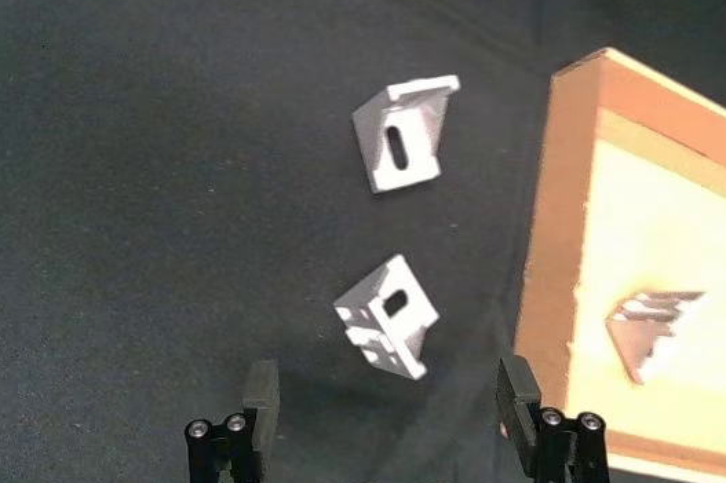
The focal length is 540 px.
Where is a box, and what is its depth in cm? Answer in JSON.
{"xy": [661, 196], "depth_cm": 33.9}
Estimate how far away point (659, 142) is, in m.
0.34
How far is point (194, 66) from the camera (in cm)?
23.2
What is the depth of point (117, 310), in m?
0.21
